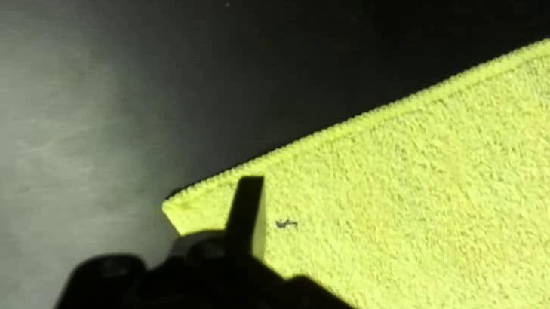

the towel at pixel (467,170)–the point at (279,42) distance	98mm
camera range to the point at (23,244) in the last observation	264mm
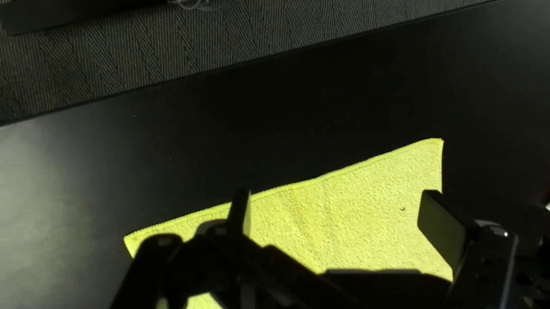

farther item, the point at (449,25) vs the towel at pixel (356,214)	the towel at pixel (356,214)
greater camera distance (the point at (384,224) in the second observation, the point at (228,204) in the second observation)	the point at (384,224) in the second observation
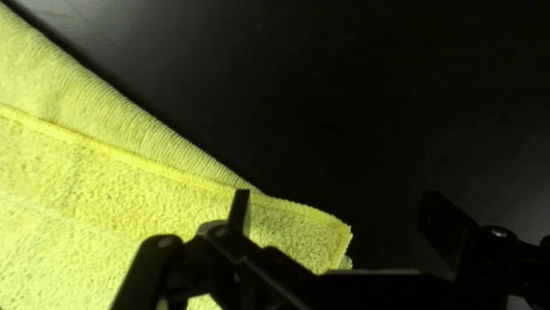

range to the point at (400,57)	158mm
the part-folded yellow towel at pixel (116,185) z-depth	186mm
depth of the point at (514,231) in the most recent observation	182mm
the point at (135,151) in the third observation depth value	181mm
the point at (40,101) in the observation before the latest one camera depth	902mm
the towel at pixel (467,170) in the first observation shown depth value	233mm
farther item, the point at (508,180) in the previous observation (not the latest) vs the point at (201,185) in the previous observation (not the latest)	the point at (508,180) in the previous observation (not the latest)
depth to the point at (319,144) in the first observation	230mm
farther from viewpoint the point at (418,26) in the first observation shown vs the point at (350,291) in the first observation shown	the point at (350,291) in the first observation shown
